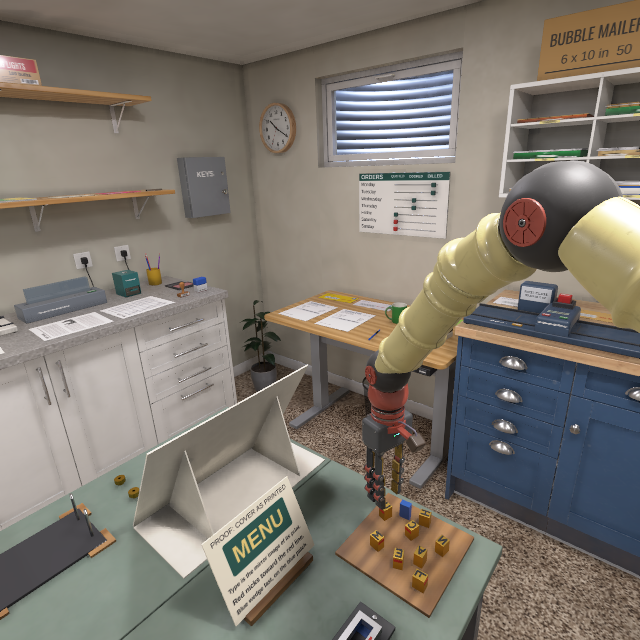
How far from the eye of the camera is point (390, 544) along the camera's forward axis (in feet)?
2.730

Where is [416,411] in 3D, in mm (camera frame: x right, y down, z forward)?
(622, 590, 2703)

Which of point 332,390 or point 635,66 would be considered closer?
point 635,66

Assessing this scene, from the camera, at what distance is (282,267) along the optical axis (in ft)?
10.268

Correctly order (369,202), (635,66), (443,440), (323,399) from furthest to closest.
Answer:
1. (323,399)
2. (369,202)
3. (443,440)
4. (635,66)

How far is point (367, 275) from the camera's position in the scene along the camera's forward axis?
104.48 inches

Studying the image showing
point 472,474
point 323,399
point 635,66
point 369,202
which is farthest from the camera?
point 323,399

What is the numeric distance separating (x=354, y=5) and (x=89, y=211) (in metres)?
1.657

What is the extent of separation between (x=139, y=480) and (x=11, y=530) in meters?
0.264

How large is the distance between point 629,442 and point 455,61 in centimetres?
182.1

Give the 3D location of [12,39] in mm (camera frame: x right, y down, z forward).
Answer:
(-1376, -1255, 1876)

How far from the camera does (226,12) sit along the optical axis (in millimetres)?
1850

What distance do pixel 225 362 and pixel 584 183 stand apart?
2.241 m

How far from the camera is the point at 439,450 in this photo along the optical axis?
224.2 centimetres

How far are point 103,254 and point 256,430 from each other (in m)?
1.788

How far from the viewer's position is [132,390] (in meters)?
2.025

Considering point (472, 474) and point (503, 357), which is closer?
point (503, 357)

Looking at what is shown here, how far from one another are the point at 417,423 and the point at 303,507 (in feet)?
5.944

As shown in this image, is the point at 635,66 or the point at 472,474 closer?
the point at 635,66

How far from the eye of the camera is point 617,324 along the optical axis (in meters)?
0.367

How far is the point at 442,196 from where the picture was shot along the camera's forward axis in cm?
218.8

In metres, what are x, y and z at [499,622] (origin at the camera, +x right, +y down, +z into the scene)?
(0.634, 1.068, 1.481)

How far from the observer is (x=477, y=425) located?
1.800 meters
